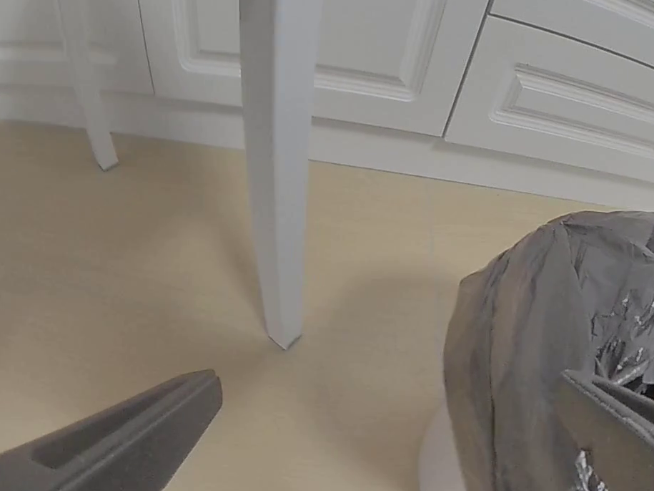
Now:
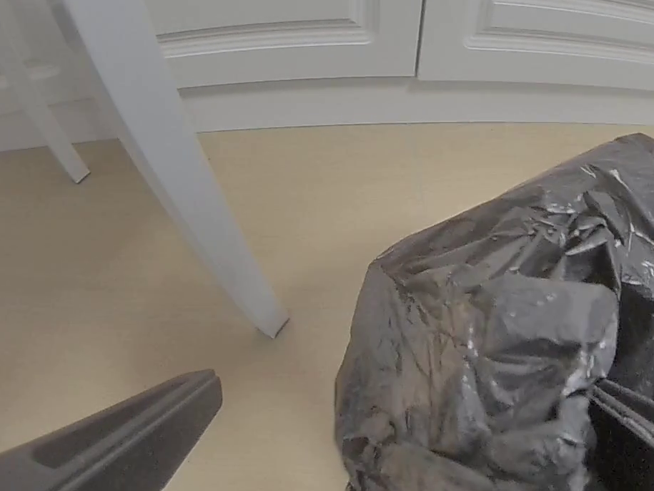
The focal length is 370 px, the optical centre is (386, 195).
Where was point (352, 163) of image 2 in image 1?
[372, 204]
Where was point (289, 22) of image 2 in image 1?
[345, 69]
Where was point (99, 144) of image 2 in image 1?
[134, 139]
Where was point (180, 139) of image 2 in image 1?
[297, 149]
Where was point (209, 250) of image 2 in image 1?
[278, 250]
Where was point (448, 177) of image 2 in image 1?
[456, 231]
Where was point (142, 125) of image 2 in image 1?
[280, 131]
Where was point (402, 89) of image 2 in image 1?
[427, 146]
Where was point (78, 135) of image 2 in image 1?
[116, 125]
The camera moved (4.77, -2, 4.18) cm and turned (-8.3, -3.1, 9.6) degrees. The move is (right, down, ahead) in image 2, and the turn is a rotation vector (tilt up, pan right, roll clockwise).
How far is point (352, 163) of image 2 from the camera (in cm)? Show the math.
Same point in image 1: (372, 204)
Lens distortion: small
Corrected for the turn = (372, 204) rotated by (8.3, 3.1, -9.6) degrees = (389, 151)
Parallax in x = 389 − 352 = 37 px
Pixels from centre = 389 − 386 = 3 px
Depth = (focal length × move right − pixels from centre × move ahead) ÷ parallax = (370 × 4.77 − 3 × 4.18) ÷ 37 = (1764.9 − 12.54) ÷ 37 = 1752.36 ÷ 37 = 47.4 cm
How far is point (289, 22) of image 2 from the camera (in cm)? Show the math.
Same point in image 1: (345, 69)
Lens distortion: too large to triangulate
Depth ≈ 37.0 cm
